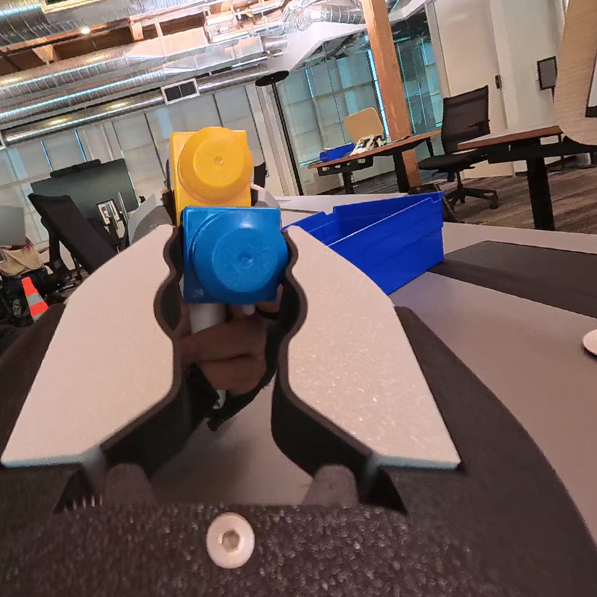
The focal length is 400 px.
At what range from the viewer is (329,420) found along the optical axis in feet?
0.24

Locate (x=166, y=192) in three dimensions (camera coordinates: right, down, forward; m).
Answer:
(-0.057, -0.045, 0.159)

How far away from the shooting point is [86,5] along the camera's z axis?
2.78 meters

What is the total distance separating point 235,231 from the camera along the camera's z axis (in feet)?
0.36

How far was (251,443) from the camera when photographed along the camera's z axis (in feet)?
1.09

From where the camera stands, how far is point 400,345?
0.09 meters

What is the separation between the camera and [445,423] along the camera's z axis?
7.6 cm

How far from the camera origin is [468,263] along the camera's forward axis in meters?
0.61

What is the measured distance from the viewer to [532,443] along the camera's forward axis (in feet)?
0.25

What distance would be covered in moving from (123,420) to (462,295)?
49.9cm

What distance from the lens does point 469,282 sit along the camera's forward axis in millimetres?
545

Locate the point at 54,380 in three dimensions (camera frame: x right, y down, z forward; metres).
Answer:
(-0.046, 0.015, 0.070)

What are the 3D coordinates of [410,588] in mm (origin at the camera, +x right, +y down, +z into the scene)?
(12, 32, 52)
